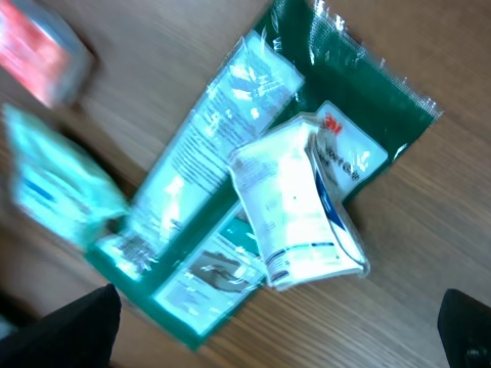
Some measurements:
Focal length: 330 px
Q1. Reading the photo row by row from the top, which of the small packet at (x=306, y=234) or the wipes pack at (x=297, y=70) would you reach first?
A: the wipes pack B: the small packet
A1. A

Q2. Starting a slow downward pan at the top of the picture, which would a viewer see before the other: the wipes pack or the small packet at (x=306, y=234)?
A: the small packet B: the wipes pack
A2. B

